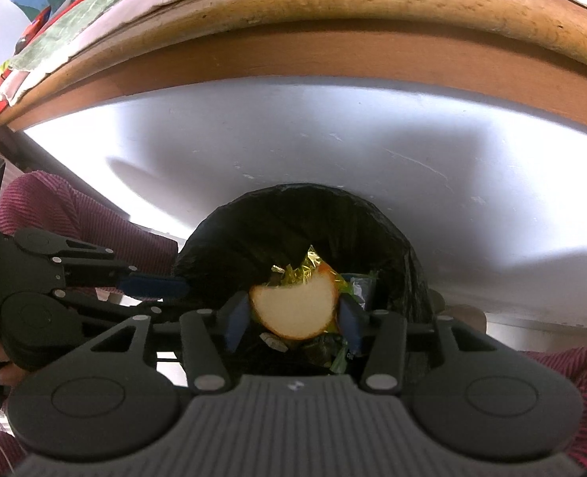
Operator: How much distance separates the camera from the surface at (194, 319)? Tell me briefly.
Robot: About 9.2 cm.
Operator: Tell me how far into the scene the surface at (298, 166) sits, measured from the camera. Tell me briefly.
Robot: The depth is 28.2 cm.
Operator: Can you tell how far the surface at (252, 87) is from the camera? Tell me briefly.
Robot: Somewhere near 20.0 cm.
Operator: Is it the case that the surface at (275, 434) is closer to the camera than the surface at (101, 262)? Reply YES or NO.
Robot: YES.
